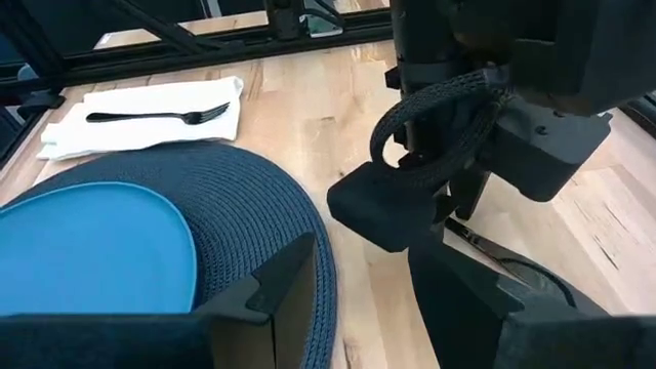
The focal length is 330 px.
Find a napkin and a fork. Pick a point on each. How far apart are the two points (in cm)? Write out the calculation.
Napkin: pixel (74, 137), depth ≈ 41.8 cm
Fork: pixel (192, 118), depth ≈ 41.8 cm
Difference in the image plane ≈ 15.3 cm
Depth difference = 41.8 − 41.8 = 0.0 cm
Total distance = √(difference in the image plane² + depth difference²) = √(15.3² + 0.0²) = 15.3 cm
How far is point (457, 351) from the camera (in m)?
0.075
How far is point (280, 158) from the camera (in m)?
0.366
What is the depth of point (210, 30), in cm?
59.6
